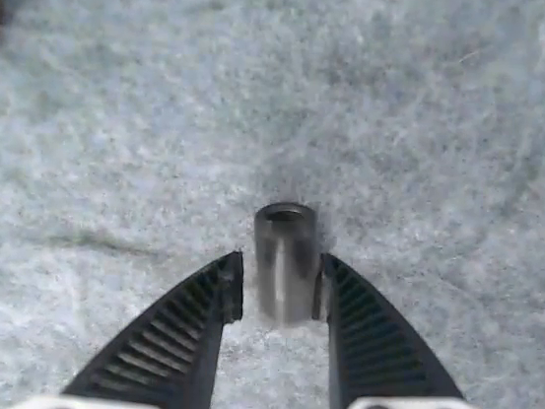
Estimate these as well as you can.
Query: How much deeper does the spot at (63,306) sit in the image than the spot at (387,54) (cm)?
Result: 3.8cm
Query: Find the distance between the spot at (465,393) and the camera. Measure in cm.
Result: 16.0cm
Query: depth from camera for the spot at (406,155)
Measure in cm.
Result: 12.8cm
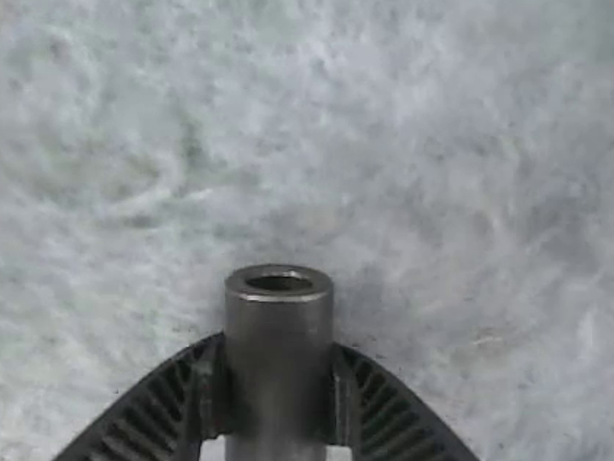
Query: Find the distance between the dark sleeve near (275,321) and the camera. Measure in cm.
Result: 11.0cm
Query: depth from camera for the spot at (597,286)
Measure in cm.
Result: 12.7cm
